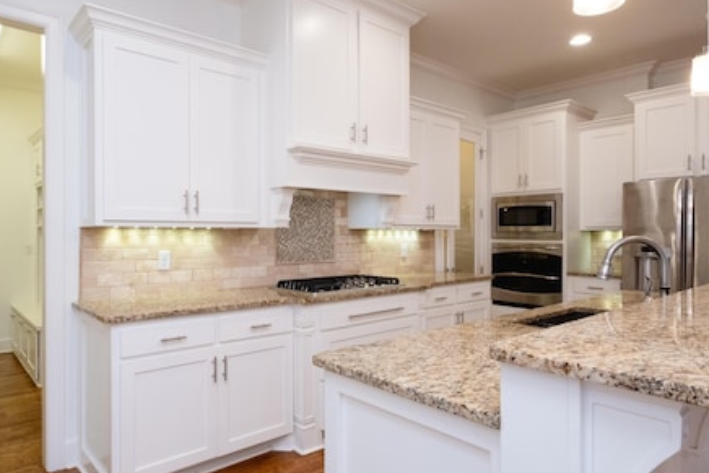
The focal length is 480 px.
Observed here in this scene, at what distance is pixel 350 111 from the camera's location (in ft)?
10.3

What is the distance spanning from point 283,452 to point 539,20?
3.51 m

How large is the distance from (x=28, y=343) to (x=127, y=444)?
101 inches

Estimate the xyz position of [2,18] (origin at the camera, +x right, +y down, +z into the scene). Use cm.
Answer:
(-176, -109, 219)

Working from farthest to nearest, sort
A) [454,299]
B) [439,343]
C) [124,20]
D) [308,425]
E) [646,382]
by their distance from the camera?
[454,299]
[308,425]
[124,20]
[439,343]
[646,382]

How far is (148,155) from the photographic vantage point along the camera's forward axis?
2390 millimetres

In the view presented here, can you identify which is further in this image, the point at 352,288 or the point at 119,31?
the point at 352,288

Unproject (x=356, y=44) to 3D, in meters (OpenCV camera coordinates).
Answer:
(0.00, -1.25, 3.17)

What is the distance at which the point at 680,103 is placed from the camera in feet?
14.2

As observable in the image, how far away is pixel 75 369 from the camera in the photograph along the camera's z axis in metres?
2.39

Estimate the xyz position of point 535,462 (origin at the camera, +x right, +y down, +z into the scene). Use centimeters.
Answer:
(32, 40, 90)

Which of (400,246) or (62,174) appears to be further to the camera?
(400,246)

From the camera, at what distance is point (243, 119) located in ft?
9.24

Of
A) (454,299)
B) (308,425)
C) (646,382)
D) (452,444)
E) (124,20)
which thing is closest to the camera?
(646,382)

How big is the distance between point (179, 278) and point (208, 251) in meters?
0.26

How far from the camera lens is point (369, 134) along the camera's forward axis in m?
3.28

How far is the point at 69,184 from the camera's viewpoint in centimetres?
237

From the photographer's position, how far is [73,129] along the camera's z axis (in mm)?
2388

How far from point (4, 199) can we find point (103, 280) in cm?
314

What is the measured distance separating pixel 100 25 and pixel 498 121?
157 inches

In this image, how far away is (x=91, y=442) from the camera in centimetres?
227

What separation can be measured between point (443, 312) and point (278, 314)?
61.5 inches

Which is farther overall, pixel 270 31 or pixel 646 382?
pixel 270 31
